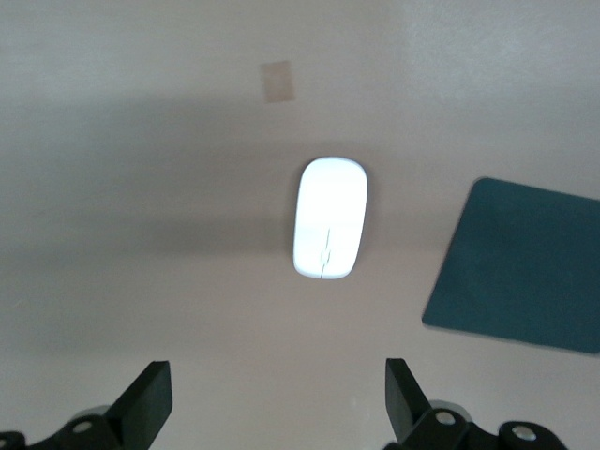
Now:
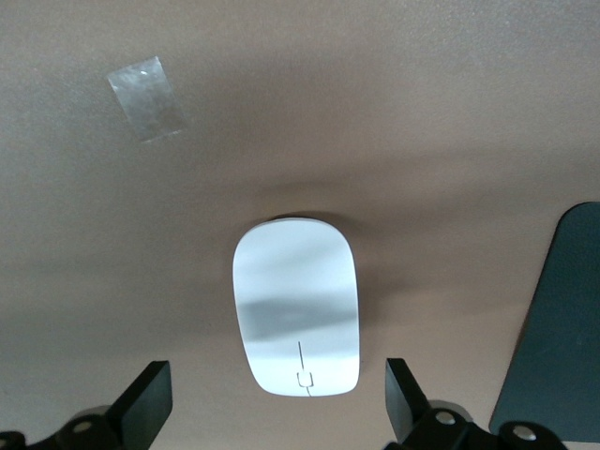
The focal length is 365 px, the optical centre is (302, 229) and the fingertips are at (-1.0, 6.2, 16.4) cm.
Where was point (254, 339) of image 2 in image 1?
[303, 225]
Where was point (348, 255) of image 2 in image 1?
[365, 182]
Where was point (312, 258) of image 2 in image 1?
[346, 179]
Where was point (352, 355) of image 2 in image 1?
[354, 244]
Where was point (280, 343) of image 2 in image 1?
[317, 229]
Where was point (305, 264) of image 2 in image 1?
[341, 183]
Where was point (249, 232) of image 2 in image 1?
[313, 161]
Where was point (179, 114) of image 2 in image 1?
[293, 92]
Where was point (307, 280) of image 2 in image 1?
[341, 192]
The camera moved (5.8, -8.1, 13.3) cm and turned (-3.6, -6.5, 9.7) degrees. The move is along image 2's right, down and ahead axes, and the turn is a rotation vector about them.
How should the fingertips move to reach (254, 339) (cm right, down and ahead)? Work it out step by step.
Match in image 1: (303, 225)
Lens distortion: small
Corrected for the turn = (303, 225) rotated by (3.6, 6.5, -9.7) degrees = (342, 198)
Shift in y = 198 - 339 = -141 px
Pixels from centre = 198 - 229 = -31 px
Depth = (focal length * move down - pixels from centre * move ahead) / shift = (365 * (-8.1) - (-31) * 13.3) / (-141) = (-2956.5 - (-412.3)) / (-141) = -2544.2 / (-141) = 18.0 cm
Right of the camera = (x - centre x) * depth / focal length = (254 - 302) * 18.0 / 365 = -2.4 cm
Down from the camera = (y - centre y) * depth / focal length = (339 - 229) * 18.0 / 365 = 5.4 cm
Offset = (right, down, depth) - fingertips = (-2.4, 5.4, 18.0) - (-1.0, 6.2, 16.4) = (-1.4, -0.8, 1.6) cm
If I closed now, would that point be between the fingertips? no
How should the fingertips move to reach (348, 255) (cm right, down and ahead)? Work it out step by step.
Match in image 1: (365, 182)
Lens distortion: small
Corrected for the turn = (365, 182) rotated by (3.6, 6.5, -9.7) degrees = (398, 143)
Shift in y = 143 - 255 = -112 px
Pixels from centre = 143 - 229 = -86 px
Depth = (focal length * move down - pixels from centre * move ahead) / shift = (365 * (-8.1) - (-86) * 13.3) / (-112) = (-2956.5 - (-1143.8)) / (-112) = -1812.7 / (-112) = 16.2 cm
Right of the camera = (x - centre x) * depth / focal length = (348 - 302) * 16.2 / 365 = 2.0 cm
Down from the camera = (y - centre y) * depth / focal length = (255 - 229) * 16.2 / 365 = 1.2 cm
Offset = (right, down, depth) - fingertips = (2.0, 1.2, 16.2) - (-1.0, 6.2, 16.4) = (3.0, -5.0, -0.2) cm
If I closed now, would that point be between the fingertips? no
